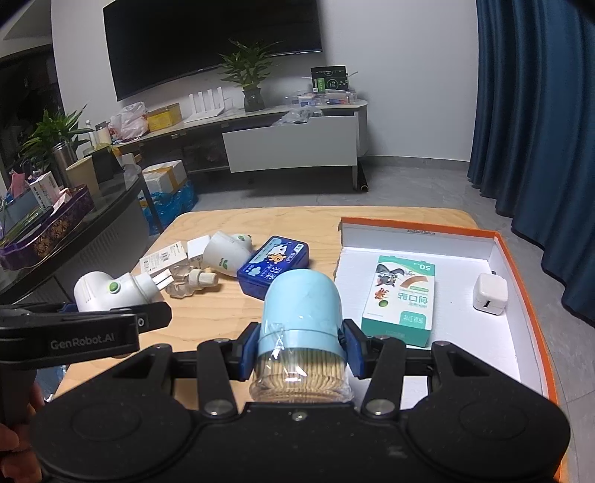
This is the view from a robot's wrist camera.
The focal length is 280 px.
Comparing the light blue toothpick jar seen at column 301, row 316 with the green plaster carton seen at column 404, row 294, the object at greater depth is the green plaster carton.
The orange-rimmed white box seen at column 459, row 328 lies at roughly 0.26 m from the camera.
The 3D distance between the light blue toothpick jar seen at column 301, row 316 and the green plaster carton seen at column 404, row 294 comes to 0.18 m.
The small white charger seen at column 489, row 294 sits 0.25 m from the camera.
The real-world distance between the small white charger seen at column 489, row 294 and the orange-rimmed white box seen at column 459, row 328 is approximately 0.05 m.
As the crow flies, point column 274, row 180 to point column 321, row 230 is 1.18 m.
The camera is separated from point column 121, row 206 by 0.54 m.
The estimated distance from point column 366, row 356 to point column 289, row 349 is 0.03 m.
